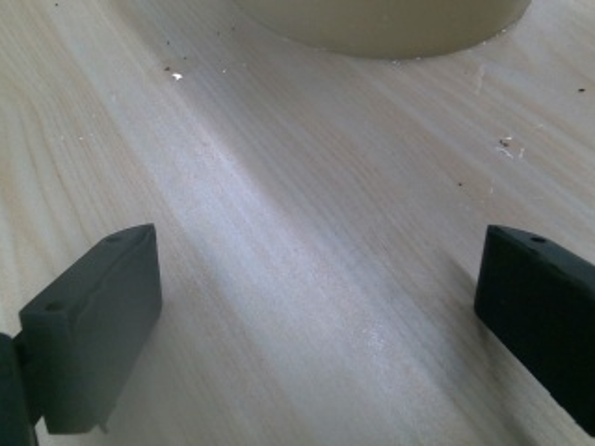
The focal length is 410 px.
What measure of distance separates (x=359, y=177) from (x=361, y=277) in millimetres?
32

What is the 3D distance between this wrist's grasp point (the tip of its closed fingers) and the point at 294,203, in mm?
14

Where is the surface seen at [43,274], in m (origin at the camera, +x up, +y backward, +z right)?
(-0.014, -0.106, -0.068)

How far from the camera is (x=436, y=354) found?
0.099m

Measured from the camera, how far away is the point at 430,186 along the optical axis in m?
0.122

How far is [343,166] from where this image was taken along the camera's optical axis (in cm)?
12.5

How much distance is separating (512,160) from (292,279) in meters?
0.079

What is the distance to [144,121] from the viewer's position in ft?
0.432

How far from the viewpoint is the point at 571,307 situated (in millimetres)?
68

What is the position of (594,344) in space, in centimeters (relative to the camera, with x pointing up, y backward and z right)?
(-1.9, -6.5, 4.7)

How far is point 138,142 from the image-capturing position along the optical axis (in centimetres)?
12.7

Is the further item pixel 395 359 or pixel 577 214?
pixel 577 214

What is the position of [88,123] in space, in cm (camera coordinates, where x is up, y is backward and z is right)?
(3.3, -13.1, -6.9)

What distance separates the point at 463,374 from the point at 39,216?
0.398 ft

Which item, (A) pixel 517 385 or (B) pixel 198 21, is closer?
(A) pixel 517 385

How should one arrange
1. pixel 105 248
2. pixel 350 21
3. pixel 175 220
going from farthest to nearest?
pixel 350 21 → pixel 175 220 → pixel 105 248

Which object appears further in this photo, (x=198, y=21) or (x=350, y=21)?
(x=198, y=21)

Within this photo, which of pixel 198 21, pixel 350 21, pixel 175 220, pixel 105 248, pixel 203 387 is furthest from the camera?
pixel 198 21

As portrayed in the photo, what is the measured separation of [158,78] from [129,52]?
19 mm

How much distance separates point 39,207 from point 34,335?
7.7 cm

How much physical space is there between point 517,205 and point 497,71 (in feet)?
0.185

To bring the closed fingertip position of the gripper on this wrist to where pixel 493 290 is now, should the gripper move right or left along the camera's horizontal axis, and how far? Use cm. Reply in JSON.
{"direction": "right", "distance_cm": 3.7}

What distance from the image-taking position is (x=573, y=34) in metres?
0.158

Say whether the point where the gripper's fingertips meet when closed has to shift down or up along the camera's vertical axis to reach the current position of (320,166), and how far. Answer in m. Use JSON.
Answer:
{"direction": "up", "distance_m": 0.024}

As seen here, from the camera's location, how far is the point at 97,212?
0.115m

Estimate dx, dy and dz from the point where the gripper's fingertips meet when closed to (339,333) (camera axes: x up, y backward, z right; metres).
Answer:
(-0.021, 0.012, 0.006)

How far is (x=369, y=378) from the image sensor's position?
3.77 inches
